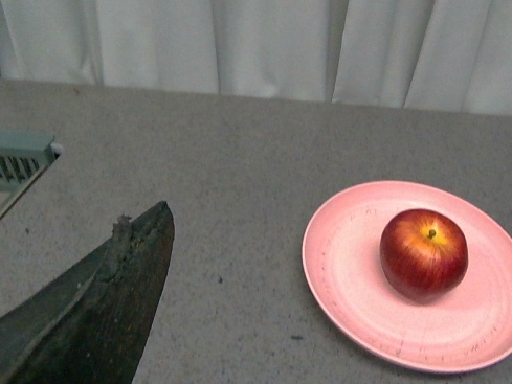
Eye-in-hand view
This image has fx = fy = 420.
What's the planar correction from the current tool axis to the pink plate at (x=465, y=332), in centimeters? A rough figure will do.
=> 13 cm to the right, then 27 cm down
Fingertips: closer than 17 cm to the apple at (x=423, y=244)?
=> no
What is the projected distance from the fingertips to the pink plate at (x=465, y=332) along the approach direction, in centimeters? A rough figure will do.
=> 16 cm
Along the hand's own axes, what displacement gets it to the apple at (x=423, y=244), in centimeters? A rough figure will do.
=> 9 cm to the right, then 20 cm down, then 19 cm forward
